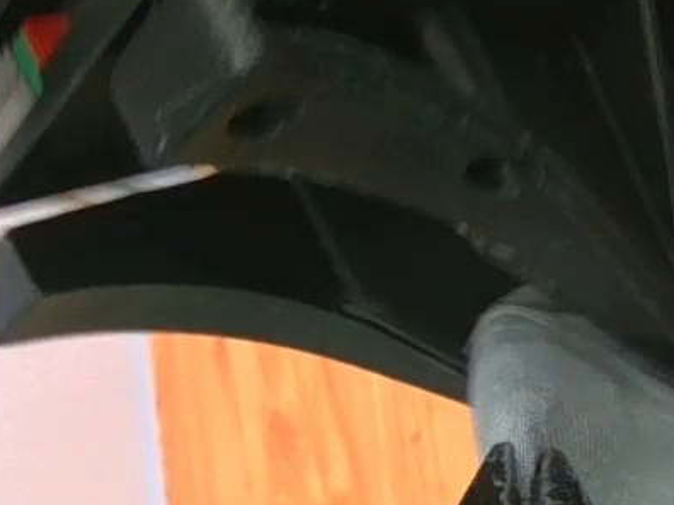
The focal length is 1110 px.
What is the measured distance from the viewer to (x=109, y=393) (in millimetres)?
864

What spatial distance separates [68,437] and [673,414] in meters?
0.706

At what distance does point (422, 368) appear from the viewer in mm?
180

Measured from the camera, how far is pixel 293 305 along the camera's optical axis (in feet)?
0.558

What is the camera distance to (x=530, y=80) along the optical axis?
15.0 cm

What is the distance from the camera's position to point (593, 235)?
0.476 feet

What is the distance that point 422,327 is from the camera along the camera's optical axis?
176 millimetres

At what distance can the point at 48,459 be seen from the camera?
806 millimetres

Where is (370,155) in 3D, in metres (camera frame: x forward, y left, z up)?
(0.131, -0.004, 0.011)

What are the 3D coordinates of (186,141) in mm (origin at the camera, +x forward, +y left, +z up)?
(120, 15, 11)

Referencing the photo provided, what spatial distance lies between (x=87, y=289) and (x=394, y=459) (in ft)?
1.653

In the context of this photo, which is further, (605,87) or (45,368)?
(45,368)

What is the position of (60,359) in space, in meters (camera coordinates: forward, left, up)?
(0.855, 0.198, -0.081)

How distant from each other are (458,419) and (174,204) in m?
0.460

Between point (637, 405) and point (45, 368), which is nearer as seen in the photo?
point (637, 405)

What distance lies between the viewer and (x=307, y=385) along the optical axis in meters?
0.725

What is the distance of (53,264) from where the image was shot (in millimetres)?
154

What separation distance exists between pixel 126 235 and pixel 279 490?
584mm

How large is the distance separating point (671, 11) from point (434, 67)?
2.27 inches
